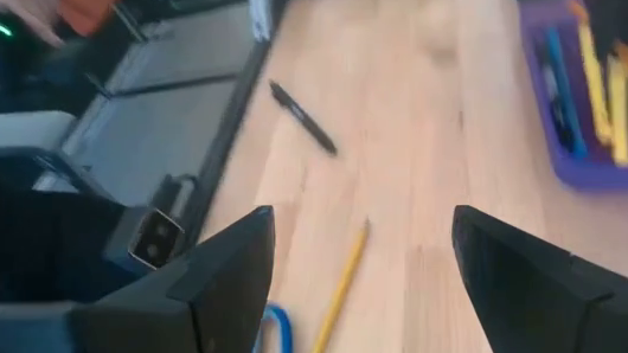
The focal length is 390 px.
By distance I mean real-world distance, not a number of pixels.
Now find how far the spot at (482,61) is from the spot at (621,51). 110 mm
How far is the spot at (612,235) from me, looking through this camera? 235 mm
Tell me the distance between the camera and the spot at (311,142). 375 mm
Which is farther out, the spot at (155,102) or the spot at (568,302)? the spot at (155,102)
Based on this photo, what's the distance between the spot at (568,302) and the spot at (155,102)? 2088 mm
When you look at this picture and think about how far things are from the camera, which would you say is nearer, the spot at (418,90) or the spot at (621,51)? the spot at (621,51)
